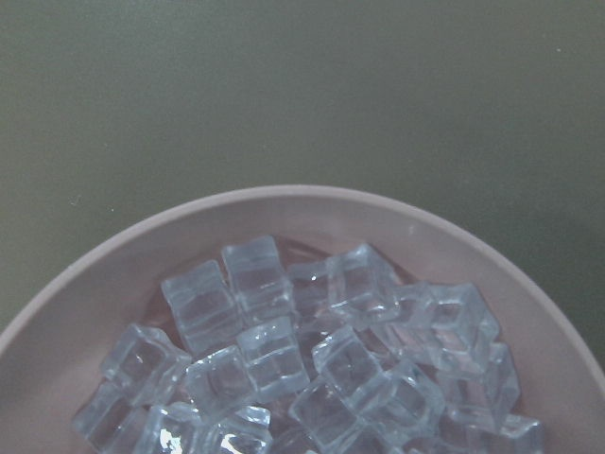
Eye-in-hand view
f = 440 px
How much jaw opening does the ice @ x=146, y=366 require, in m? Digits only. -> 0.027
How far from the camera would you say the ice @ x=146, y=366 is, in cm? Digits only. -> 16.2
